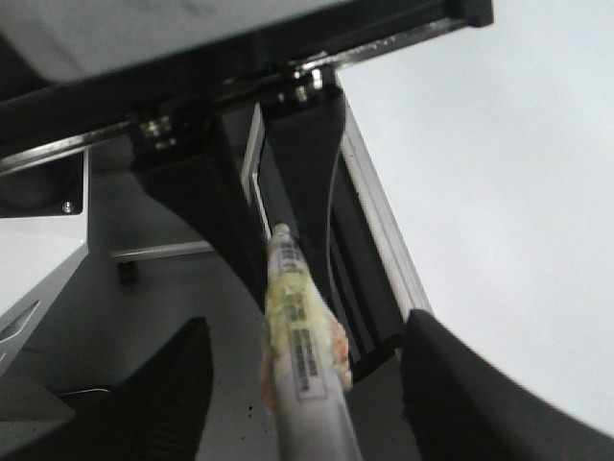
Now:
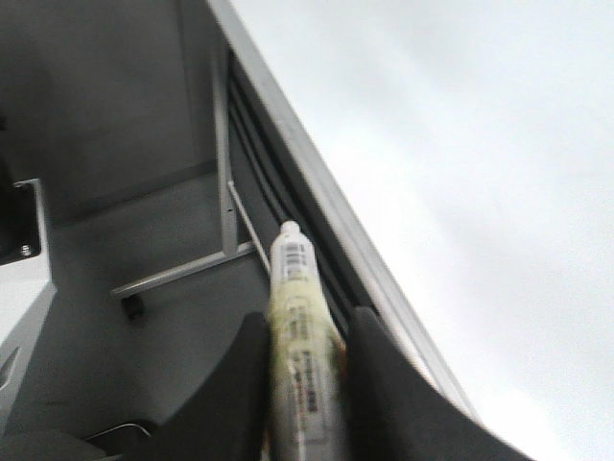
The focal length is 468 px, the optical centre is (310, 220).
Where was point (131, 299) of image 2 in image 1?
[128, 265]
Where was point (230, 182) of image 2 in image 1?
[254, 174]
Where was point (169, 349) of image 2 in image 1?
[155, 321]
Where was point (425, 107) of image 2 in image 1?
[495, 157]
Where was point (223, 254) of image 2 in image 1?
hidden
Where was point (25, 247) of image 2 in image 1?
[67, 204]
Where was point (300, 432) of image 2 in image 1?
moved
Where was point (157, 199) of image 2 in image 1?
hidden
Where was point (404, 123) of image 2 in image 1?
[470, 168]
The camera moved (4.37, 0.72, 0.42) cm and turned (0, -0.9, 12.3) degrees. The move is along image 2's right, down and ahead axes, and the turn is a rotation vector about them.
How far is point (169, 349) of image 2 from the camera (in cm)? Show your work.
Match in image 1: (155, 321)
Lens distortion: small
Corrected for the turn = (155, 321) rotated by (0, 0.9, -12.3) degrees = (188, 350)
Parallax in x = 188 - 169 = 19 px
Pixels from centre = 188 - 310 = -122 px
Depth = (focal length * move right - pixels from centre * move ahead) / parallax = (468 * 4.37 - (-122) * 0.42) / 19 = (2045.16 - (-51.24)) / 19 = 2096.4 / 19 = 110.3 cm
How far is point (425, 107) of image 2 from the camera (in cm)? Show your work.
Match in image 1: (495, 157)
Lens distortion: small
Corrected for the turn = (495, 157) rotated by (0, 0.9, -12.3) degrees = (486, 118)
Parallax in x = 486 - 425 = 61 px
Pixels from centre = 486 - 310 = 176 px
Depth = (focal length * move right - pixels from centre * move ahead) / parallax = (468 * 4.37 - 176 * 0.42) / 61 = (2045.16 - 73.92) / 61 = 1971.24 / 61 = 32.3 cm
